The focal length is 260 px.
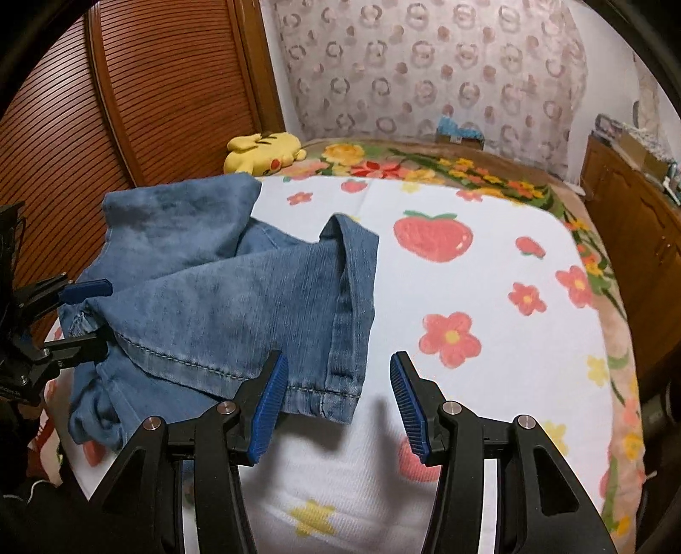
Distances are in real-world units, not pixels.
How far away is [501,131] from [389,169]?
1.115m

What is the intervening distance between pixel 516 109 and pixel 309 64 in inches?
59.32

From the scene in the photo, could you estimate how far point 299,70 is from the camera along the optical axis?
1.563 m

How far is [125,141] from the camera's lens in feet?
1.785

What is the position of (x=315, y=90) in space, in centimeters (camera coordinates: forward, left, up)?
(166.9, 16.5, 153.6)

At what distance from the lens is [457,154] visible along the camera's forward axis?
3.815 feet

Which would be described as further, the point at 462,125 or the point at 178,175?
the point at 462,125

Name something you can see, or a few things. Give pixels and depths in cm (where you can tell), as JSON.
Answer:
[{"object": "leg hem", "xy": [341, 396]}, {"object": "wooden sliding door", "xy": [128, 98]}, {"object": "floral blanket", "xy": [426, 164], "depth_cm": 109.9}, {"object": "pants", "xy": [221, 290]}]

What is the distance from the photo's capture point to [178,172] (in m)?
0.784

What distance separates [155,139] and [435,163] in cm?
113.9

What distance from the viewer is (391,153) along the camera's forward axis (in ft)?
3.966

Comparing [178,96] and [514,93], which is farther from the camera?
[514,93]

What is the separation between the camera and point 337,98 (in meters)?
1.679

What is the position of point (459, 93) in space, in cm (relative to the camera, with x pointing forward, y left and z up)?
(134.7, -81.5, 133.6)

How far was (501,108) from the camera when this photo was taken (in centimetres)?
128.5

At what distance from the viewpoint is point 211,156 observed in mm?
902

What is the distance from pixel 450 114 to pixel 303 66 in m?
1.139

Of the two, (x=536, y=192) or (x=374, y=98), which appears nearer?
(x=536, y=192)
